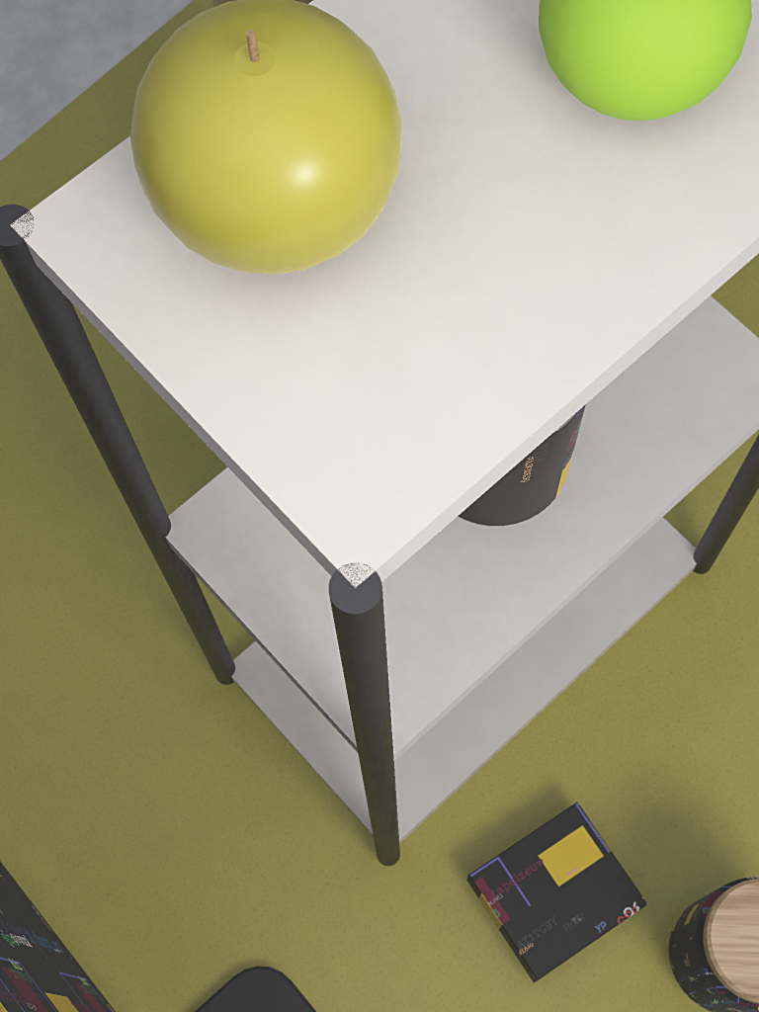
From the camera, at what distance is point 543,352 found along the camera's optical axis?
44.0 cm

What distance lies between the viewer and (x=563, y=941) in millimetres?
897

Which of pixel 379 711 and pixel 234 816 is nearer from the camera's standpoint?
pixel 379 711

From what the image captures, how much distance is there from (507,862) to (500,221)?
55.7cm

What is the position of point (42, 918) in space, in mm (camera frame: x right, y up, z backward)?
(-189, -231, -816)

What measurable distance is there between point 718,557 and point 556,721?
16.5cm

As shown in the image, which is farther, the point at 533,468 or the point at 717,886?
the point at 717,886

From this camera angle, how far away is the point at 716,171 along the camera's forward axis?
18.18 inches

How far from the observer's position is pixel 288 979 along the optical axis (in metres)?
0.913

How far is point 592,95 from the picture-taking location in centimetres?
44.2

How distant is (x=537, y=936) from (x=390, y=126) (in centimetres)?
62.2

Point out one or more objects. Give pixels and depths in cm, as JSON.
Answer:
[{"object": "box", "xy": [555, 891], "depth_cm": 90.8}]

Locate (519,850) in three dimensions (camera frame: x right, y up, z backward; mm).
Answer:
(88, -217, -918)

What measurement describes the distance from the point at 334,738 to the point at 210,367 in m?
0.556

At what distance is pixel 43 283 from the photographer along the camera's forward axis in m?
0.483

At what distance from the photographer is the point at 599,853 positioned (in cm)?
91.6

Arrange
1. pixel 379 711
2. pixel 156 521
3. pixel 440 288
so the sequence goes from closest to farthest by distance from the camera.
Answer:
1. pixel 440 288
2. pixel 379 711
3. pixel 156 521

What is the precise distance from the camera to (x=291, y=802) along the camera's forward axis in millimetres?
961
